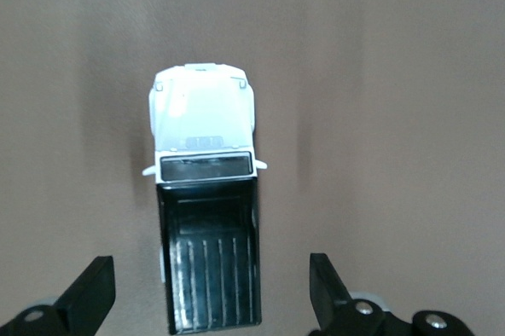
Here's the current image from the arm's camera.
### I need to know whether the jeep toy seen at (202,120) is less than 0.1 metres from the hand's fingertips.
yep

